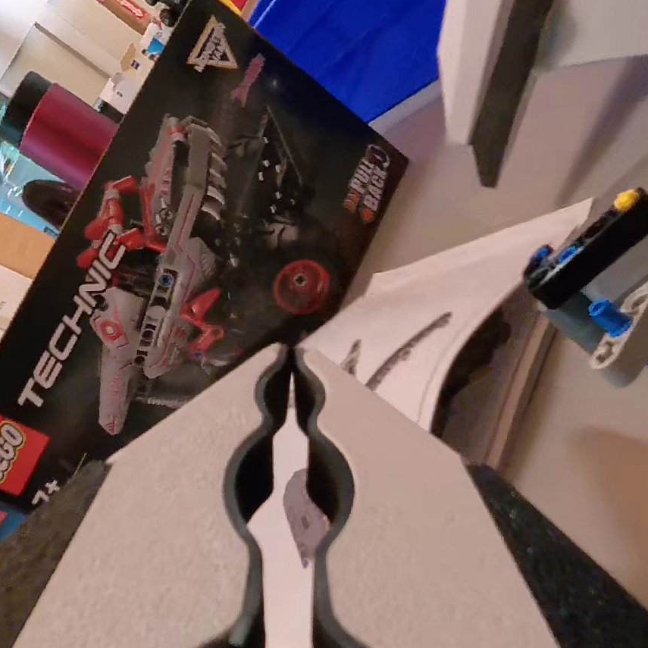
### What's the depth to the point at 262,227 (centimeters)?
I'd say 32.3 cm.

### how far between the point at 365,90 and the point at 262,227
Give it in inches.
Straight line: 6.6 in.

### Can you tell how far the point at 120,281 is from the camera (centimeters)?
28.7 cm.

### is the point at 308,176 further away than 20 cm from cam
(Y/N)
Y

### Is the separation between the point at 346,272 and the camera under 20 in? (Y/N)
Y

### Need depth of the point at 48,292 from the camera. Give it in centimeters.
Estimated at 27.3 cm.

